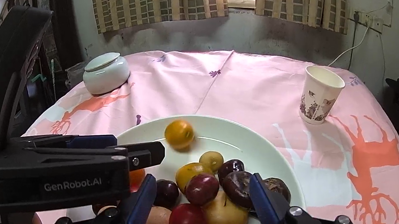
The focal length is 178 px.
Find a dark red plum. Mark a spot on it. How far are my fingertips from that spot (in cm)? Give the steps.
Where the fingertips would meet: at (205, 180), depth ~ 12.9 cm
Dark red plum: at (202, 189), depth ~ 13.3 cm
Forward = object depth - fingertip depth = 13.3 - 12.9 = 0.4 cm
Right of the fingertips ~ -0.2 cm
Down from the fingertips ~ 0.8 cm
Total distance = sqrt(forward**2 + right**2 + down**2) = sqrt(0.4**2 + (-0.2)**2 + 0.8**2) = 0.9 cm
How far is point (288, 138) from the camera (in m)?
0.242
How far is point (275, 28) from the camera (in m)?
0.769
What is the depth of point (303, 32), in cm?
72.3
